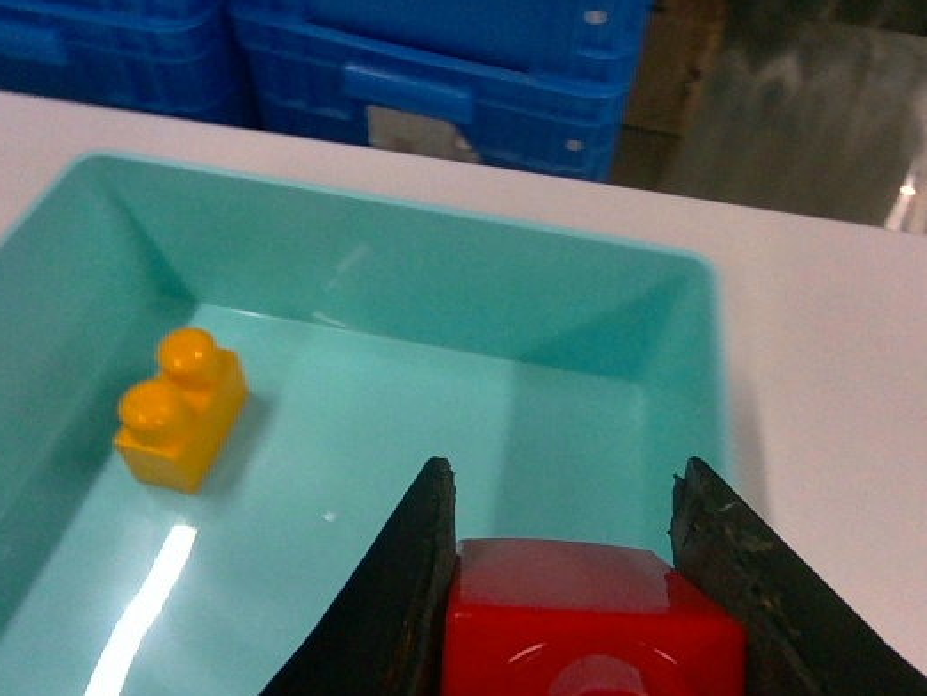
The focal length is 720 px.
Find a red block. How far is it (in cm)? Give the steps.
Location: (563, 631)
Edges: (446, 629), (741, 629)
Apparent span = 741 - 446 = 295 px
True span ~ 3.2 cm
Distance = focal length * true span / apparent span = 720 * 3.2 / 295 = 7.8 cm
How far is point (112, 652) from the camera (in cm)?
29.6
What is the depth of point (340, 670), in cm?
6.3
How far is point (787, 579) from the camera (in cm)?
7.3
